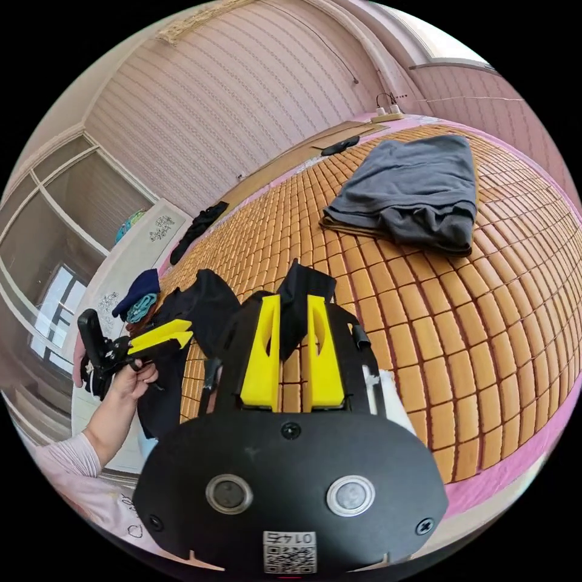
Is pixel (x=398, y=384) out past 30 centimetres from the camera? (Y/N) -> N.
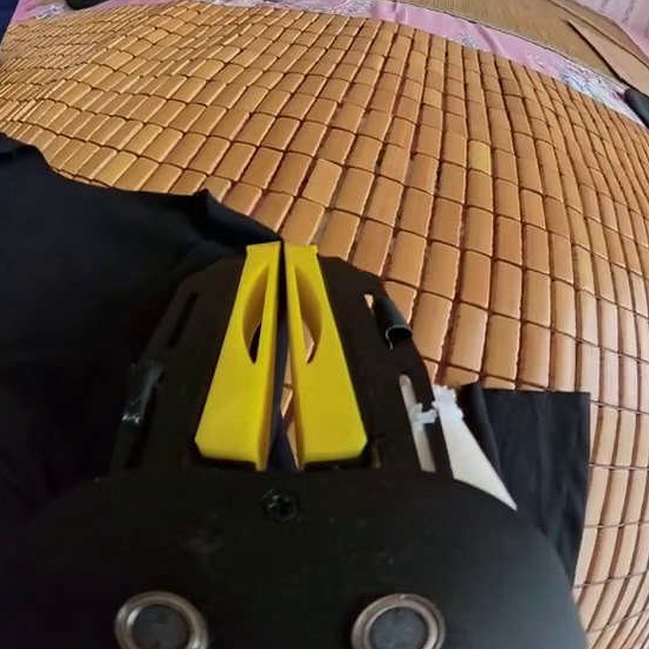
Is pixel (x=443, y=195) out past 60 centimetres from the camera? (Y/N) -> N.
